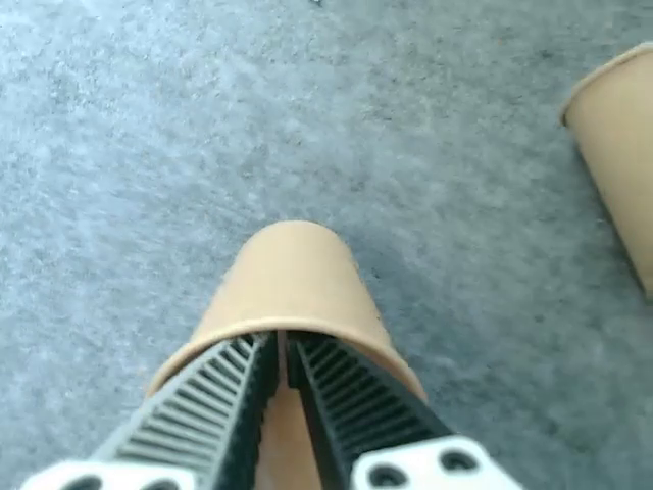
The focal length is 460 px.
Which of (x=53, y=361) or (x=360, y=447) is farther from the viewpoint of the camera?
(x=53, y=361)

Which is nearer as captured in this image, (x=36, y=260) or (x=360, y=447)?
(x=360, y=447)

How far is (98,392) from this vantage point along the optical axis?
207 mm

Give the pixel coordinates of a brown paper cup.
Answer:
(291,291)

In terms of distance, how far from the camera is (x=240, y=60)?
0.234m

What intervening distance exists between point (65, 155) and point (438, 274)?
0.618 feet

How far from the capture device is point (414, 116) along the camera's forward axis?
0.749 ft

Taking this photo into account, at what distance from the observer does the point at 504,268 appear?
0.211 meters

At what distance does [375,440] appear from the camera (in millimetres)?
84

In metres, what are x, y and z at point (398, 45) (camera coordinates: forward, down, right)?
(0.235, -0.100, 0.041)

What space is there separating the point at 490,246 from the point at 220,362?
0.152 metres

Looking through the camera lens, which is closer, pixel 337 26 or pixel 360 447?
pixel 360 447

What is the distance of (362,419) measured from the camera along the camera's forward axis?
0.289ft

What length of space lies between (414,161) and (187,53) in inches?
4.98

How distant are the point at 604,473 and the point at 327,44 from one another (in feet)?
0.756

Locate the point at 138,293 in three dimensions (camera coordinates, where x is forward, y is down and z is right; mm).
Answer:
(212, 23, -82)

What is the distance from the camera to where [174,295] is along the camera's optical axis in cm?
21.2

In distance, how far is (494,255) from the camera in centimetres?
21.3
